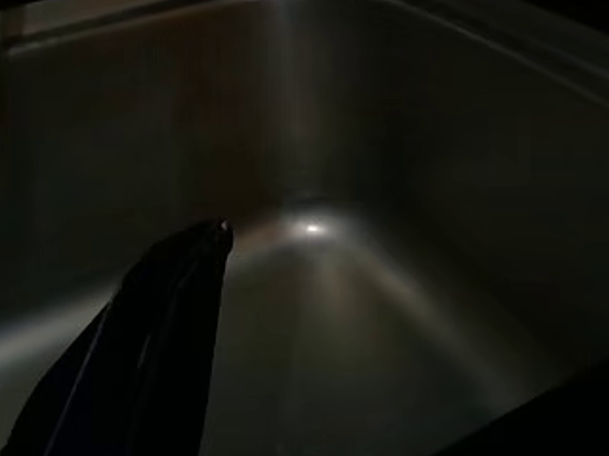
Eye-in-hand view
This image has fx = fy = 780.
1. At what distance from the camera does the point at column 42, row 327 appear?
480 mm.
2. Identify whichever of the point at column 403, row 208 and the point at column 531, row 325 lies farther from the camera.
The point at column 403, row 208.
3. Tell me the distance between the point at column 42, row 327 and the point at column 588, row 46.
349 mm.
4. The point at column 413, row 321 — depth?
451 mm.
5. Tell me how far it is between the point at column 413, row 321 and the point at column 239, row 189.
142 mm.
